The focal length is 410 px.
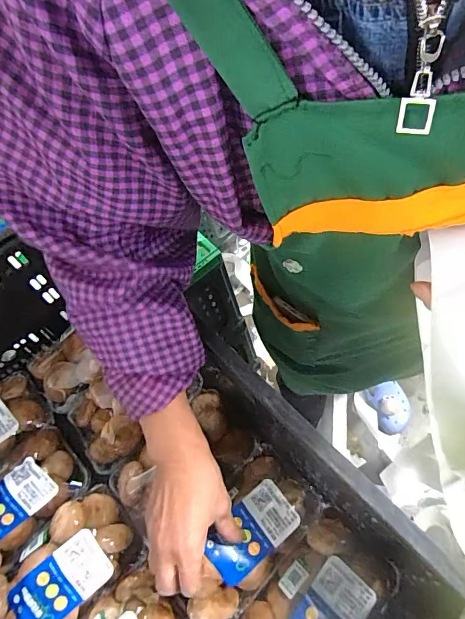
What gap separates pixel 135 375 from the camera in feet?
1.239

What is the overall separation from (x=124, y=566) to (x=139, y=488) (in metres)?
0.087

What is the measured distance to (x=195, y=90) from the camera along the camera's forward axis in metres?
0.192

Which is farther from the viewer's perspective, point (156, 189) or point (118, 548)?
point (118, 548)

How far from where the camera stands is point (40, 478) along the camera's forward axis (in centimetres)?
53.9

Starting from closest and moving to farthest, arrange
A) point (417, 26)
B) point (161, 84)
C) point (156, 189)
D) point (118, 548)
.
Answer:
point (417, 26) → point (161, 84) → point (156, 189) → point (118, 548)

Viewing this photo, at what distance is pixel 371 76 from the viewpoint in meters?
0.164

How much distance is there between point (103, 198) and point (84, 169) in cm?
2.4

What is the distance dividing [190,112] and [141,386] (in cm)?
24.5

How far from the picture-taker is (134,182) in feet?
0.933

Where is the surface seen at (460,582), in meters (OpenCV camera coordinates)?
(0.159, 0.189, 0.269)

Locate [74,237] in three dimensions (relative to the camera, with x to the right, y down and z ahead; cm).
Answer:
(-12.5, -5.9, 34.4)

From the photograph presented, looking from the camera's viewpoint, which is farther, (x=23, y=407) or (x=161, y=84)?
(x=23, y=407)

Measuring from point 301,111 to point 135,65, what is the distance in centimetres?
7.6

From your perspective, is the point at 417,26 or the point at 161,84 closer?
the point at 417,26

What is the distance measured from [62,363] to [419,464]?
2.514 ft

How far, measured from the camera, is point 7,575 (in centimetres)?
50.7

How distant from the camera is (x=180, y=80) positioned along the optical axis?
18.9 centimetres

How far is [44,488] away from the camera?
1.759 feet

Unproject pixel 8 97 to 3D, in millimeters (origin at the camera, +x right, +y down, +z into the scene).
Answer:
(-131, -127, 255)

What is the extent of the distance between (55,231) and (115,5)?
201mm

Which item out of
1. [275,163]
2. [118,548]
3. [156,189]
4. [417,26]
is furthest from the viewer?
[118,548]

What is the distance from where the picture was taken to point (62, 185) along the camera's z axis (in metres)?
0.284
